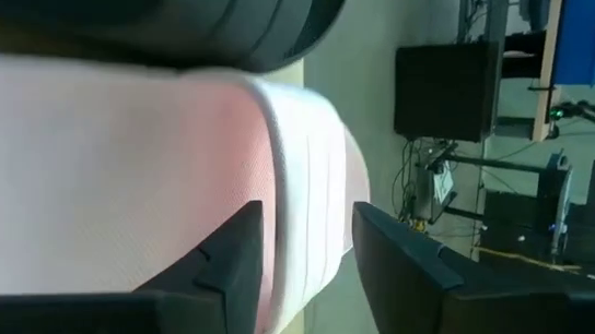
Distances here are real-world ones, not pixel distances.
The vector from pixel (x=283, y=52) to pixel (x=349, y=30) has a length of 2.00 m.
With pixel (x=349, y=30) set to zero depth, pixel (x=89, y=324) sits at -1.95 m.
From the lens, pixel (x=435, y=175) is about 2.87 m away.
